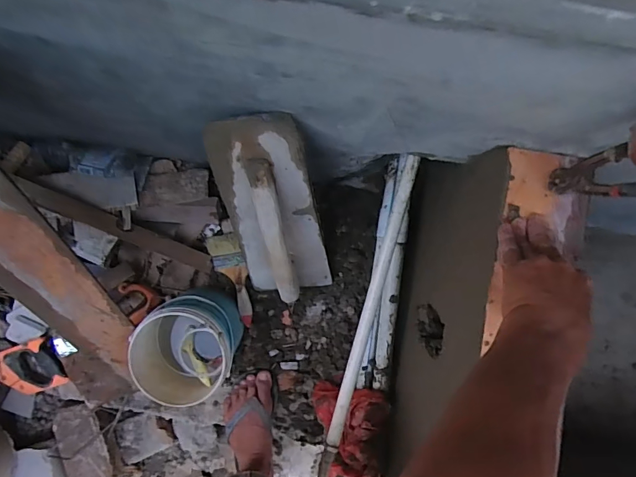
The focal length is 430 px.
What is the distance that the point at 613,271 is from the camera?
36.98 inches

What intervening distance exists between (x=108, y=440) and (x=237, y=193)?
701 millimetres

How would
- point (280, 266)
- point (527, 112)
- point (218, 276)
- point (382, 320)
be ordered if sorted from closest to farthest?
point (527, 112)
point (280, 266)
point (382, 320)
point (218, 276)

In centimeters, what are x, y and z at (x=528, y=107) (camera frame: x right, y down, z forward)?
(19.6, -12.3, 40.6)

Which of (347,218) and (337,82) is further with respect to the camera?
(347,218)

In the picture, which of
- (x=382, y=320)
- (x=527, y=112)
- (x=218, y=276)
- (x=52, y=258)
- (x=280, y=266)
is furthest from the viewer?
(x=218, y=276)

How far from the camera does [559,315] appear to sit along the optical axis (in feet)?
1.234

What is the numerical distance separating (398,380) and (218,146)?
548mm

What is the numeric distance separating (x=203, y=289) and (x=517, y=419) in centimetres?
77.8

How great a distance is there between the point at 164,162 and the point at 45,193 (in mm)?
226

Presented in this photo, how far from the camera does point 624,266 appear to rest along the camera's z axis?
93.6 cm

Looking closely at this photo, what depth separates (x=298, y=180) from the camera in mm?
624

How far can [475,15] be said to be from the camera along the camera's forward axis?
0.290 meters

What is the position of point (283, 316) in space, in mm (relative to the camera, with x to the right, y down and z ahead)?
(-78, 172, 932)

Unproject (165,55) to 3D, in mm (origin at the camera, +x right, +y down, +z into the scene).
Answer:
(-150, -180, 414)

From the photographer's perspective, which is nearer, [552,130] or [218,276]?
[552,130]

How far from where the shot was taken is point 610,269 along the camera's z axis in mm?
939

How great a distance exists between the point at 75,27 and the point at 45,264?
0.348 metres

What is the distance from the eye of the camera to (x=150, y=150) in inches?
33.06

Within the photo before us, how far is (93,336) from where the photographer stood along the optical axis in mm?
728

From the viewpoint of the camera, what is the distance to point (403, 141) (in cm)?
56.6

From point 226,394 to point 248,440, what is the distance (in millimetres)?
108

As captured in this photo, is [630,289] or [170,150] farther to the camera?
[630,289]
